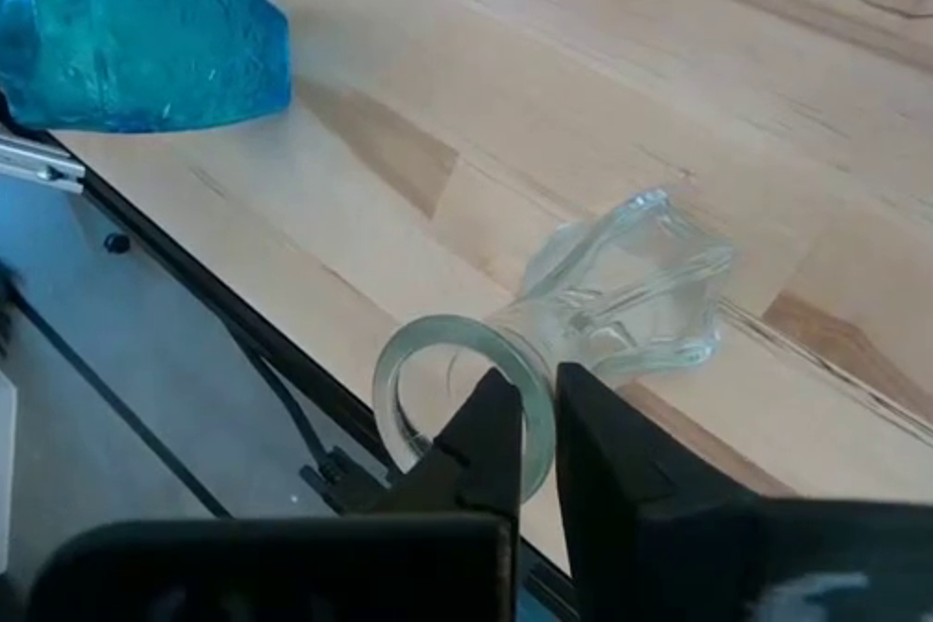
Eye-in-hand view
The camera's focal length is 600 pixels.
Question: Q: lateral offset of the small blue vase at (123, 41) from the end effector's fingertips. Tell me briefly.
Answer: For the small blue vase at (123, 41): 0.131 m left.

Question: How far do you have to raise or lower the gripper, in its own frame, to point straight at the small blue vase at (123, 41)? Tell me briefly.
Answer: I'd say 0.064 m up.

Question: Tell me whether the jaws would still fall short of the small blue vase at (123, 41) once pushed 0.09 m along their axis.
Answer: yes

